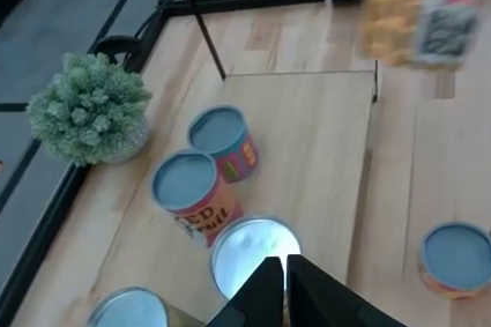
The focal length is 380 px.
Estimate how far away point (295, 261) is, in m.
0.101
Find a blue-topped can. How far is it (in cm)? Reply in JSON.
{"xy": [460, 253], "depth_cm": 33.9}
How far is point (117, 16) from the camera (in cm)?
261.9
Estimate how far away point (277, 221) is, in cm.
27.4
